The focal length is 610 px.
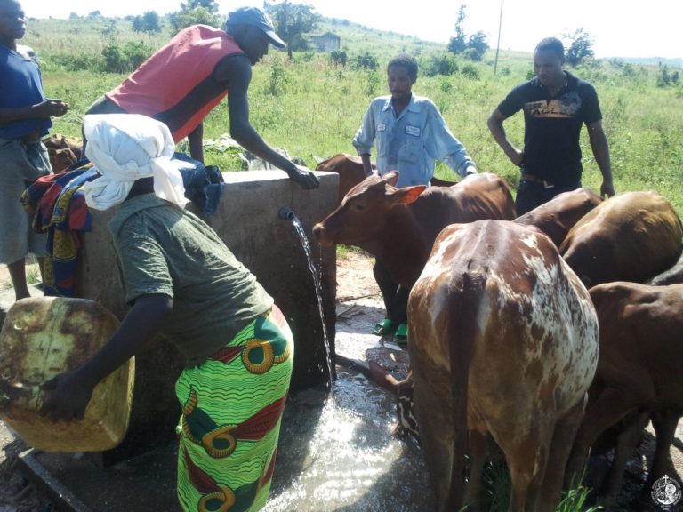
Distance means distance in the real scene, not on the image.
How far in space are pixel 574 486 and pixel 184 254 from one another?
2.69 metres

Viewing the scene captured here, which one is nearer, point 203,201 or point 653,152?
point 203,201

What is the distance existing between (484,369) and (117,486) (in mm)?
2065

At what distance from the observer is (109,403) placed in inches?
95.7

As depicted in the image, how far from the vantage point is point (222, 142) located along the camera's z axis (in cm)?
1186

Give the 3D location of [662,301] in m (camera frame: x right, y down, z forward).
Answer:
(1.78, 0.25, 3.35)

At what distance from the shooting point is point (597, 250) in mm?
4270

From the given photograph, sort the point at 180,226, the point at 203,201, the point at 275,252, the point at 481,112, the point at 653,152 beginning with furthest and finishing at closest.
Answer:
the point at 481,112 > the point at 653,152 > the point at 275,252 > the point at 203,201 > the point at 180,226

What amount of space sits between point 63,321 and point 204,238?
70cm

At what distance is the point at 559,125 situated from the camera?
5359 millimetres

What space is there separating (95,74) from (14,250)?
1073 inches

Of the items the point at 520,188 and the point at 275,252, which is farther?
the point at 520,188

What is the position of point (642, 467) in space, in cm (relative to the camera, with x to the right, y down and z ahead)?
(192, 135, 387)

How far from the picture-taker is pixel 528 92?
18.1 feet

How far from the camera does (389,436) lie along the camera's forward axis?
12.4 feet

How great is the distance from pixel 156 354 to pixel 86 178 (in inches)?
41.9

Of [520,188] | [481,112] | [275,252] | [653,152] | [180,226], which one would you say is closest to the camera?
[180,226]

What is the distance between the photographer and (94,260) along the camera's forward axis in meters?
3.14

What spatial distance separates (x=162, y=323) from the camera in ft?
6.73

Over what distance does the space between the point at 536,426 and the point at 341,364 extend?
2.35 metres

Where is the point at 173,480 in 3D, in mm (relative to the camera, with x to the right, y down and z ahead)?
(-918, 1229, 3314)

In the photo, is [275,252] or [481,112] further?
[481,112]

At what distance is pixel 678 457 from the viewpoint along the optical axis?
13.0ft
